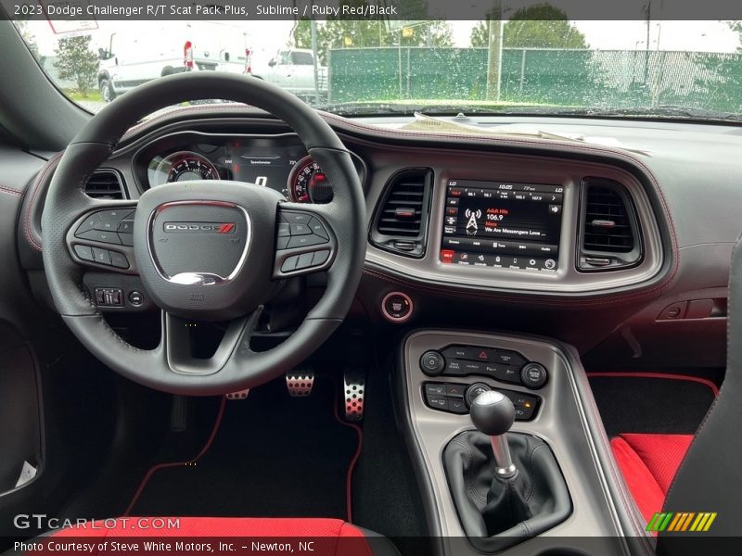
From the viewpoint of this photo, the steering wheel @ (x=203, y=245) is 949 mm away.
Behind pixel (x=282, y=269), at a greater camera distance, sits pixel (x=73, y=116), by 351 mm.
As far as I can tell, pixel (x=671, y=299) is 1186 mm from the camera.
